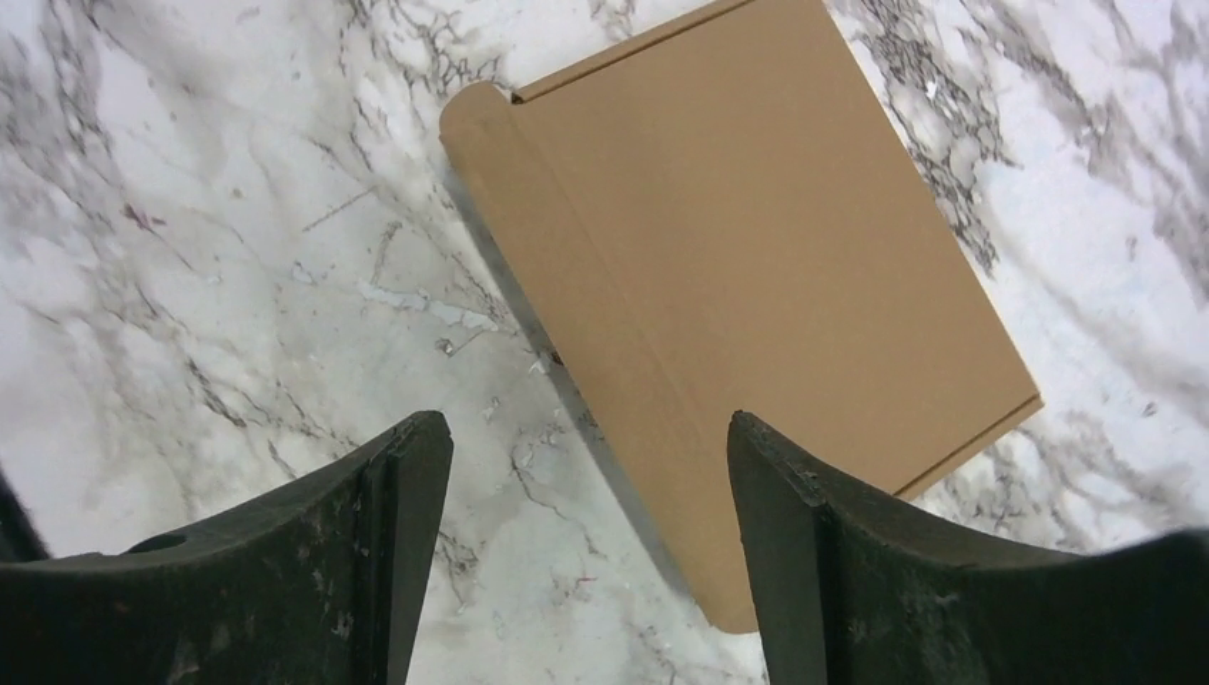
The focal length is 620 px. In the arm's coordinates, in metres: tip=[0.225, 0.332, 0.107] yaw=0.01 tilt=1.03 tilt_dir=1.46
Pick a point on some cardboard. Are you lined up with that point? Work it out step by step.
Cardboard: at (707, 206)
Spot straight below the gripper: (547, 428)
Error right in the picture ≈ 0.055 m
Error up in the picture ≈ 0.080 m
Picture right, in the arm's axes = (cos(yaw), sin(yaw)) = (cos(0.01), sin(0.01)) = (1.000, 0.010)
Picture up, in the arm's axes = (-sin(yaw), cos(yaw)) = (-0.010, 1.000)
Move = error right * picture right + error up * picture up = 0.055 * (1.000, 0.010) + 0.080 * (-0.010, 1.000) = (0.054, 0.081) m
Goal = tip + move = (0.225, 0.332) + (0.054, 0.081) = (0.279, 0.413) m
Length of the move = sqrt(0.054^2 + 0.081^2) = 0.097 m
Lined up (within 0.02 m)? 0.097 >= 0.02, so no
